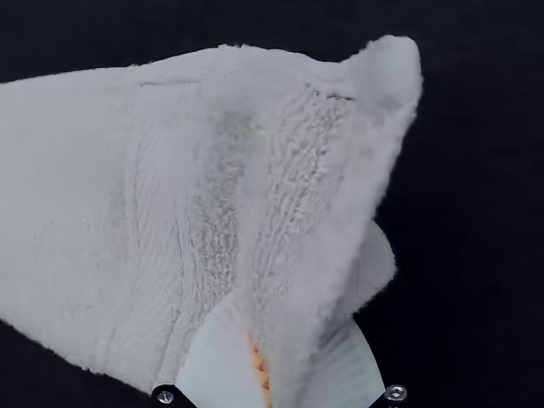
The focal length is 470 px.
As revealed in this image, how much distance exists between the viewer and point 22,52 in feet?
0.694

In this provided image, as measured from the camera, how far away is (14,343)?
17.5 cm
